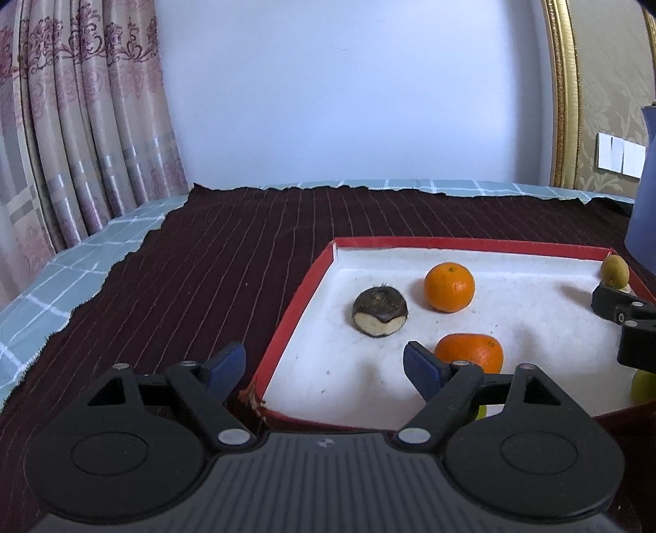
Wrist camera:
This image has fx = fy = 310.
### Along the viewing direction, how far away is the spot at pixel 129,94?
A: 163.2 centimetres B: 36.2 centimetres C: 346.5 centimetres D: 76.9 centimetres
D

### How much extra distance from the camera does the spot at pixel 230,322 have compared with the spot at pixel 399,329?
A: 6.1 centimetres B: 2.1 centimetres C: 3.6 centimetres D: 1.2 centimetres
C

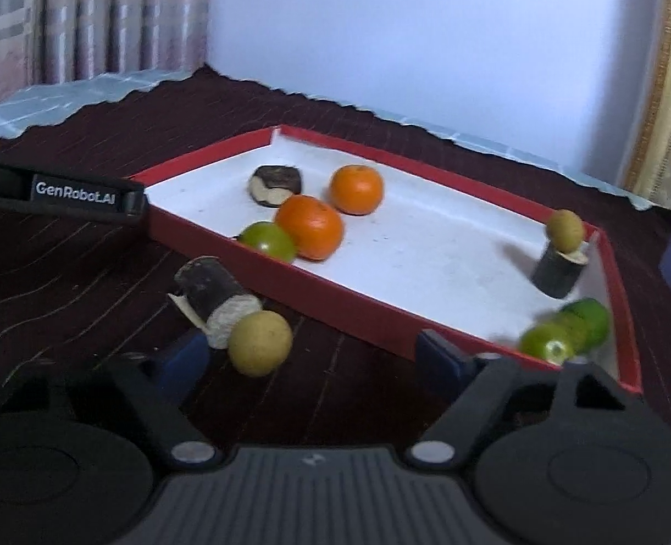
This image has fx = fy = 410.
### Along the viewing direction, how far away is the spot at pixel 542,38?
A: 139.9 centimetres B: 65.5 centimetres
B

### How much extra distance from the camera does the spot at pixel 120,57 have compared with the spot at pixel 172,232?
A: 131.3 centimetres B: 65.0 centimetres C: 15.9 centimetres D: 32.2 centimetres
B

